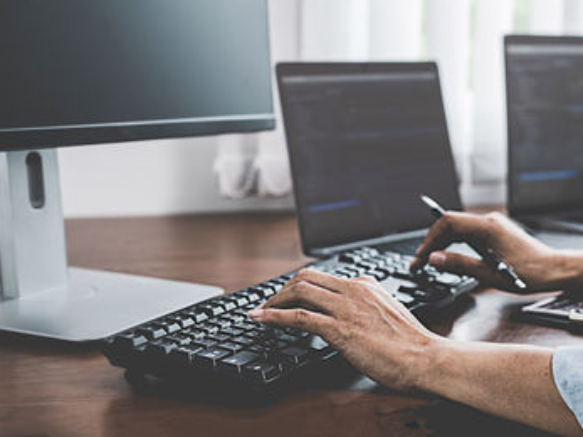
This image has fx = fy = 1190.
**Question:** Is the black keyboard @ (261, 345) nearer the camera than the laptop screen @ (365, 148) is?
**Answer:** yes

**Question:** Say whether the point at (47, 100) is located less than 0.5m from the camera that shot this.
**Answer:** no

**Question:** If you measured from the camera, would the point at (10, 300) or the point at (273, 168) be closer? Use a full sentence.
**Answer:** Between the point at (10, 300) and the point at (273, 168), the one that comes first in depth is the point at (10, 300).

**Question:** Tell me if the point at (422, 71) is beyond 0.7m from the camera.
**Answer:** yes

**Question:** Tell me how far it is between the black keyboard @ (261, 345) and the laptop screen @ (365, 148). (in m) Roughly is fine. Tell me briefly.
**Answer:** Straight-line distance, the black keyboard @ (261, 345) to the laptop screen @ (365, 148): 0.5m.

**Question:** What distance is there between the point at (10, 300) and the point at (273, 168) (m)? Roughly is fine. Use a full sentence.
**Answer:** The point at (10, 300) and the point at (273, 168) are 0.7m apart.

